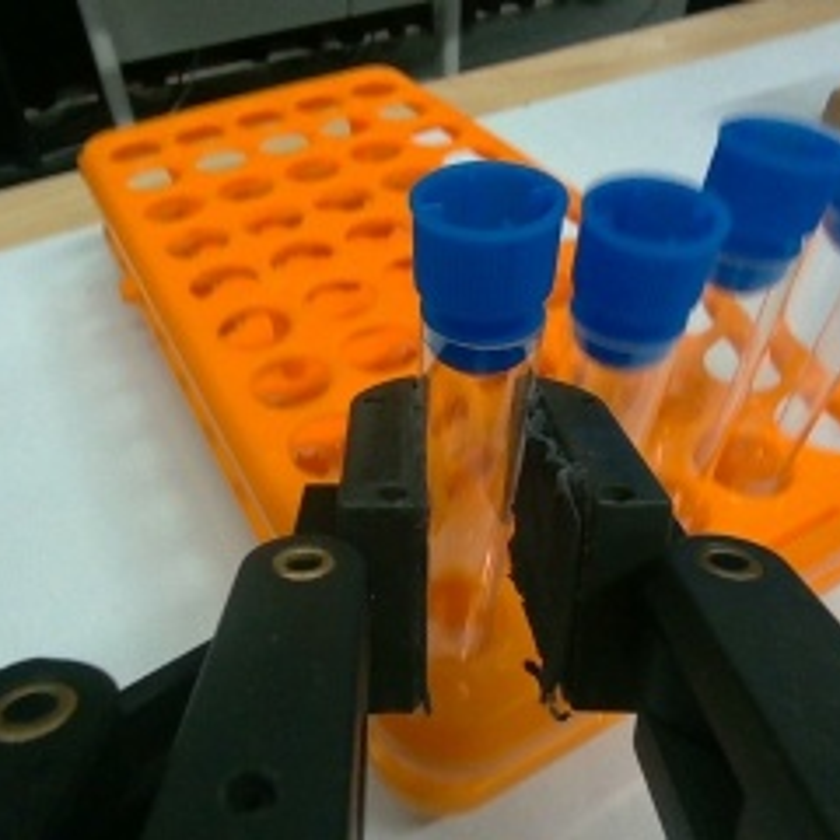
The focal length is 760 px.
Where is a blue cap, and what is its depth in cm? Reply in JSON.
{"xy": [652, 225], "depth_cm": 7.2}
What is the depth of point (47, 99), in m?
1.887
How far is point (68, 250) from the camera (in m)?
0.301
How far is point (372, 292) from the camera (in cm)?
19.3
